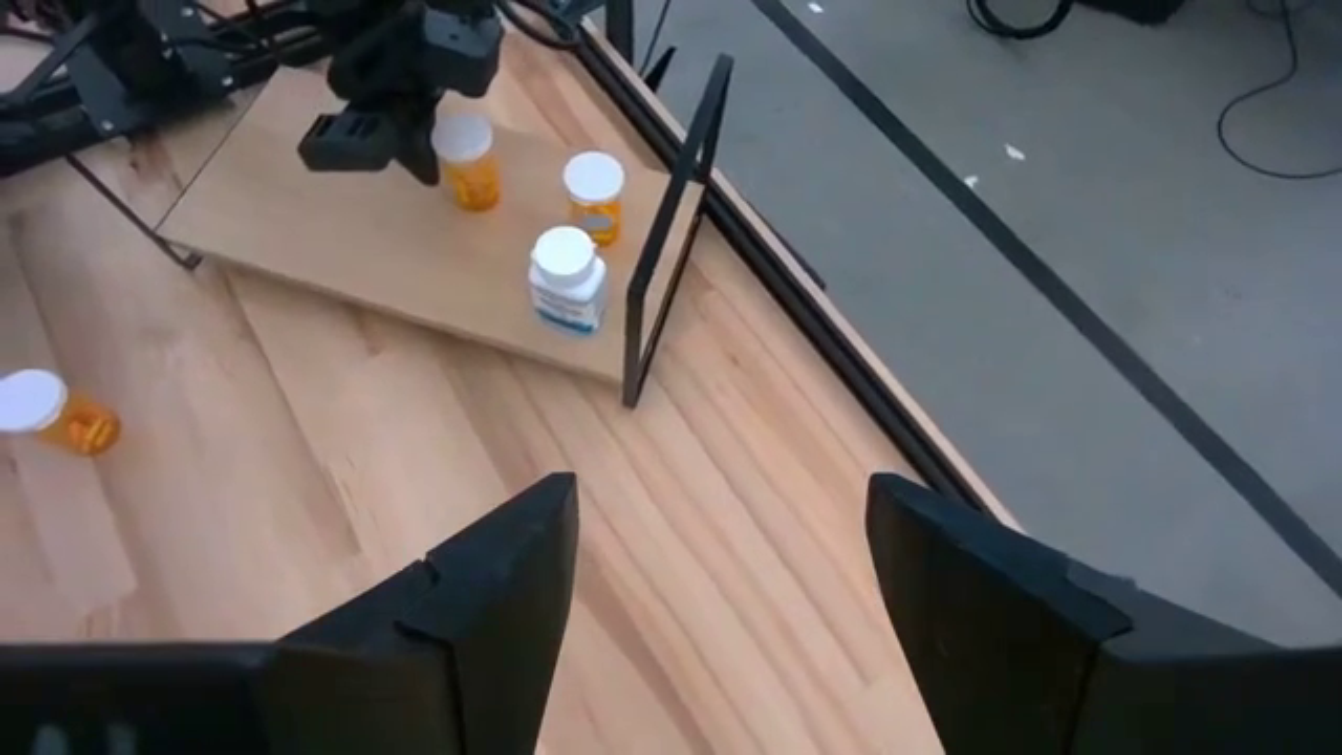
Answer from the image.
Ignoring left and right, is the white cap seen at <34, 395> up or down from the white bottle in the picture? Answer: Down
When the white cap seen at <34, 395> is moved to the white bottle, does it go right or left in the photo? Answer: Right
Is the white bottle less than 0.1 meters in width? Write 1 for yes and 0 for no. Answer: 1
